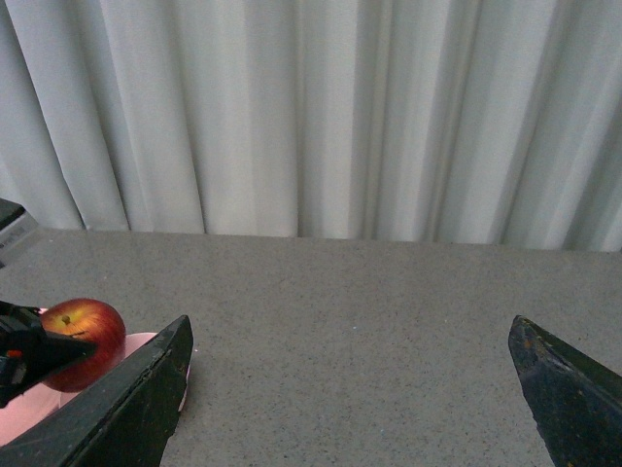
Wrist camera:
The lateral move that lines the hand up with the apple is 20.1 cm to the left.
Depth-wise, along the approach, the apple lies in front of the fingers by 17.7 cm.
